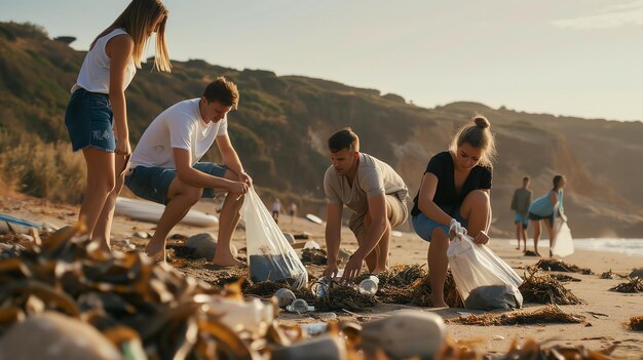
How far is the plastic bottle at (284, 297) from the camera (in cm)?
518.8
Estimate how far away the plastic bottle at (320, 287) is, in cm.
548.0
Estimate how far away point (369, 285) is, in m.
5.730
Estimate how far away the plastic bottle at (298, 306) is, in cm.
507.0
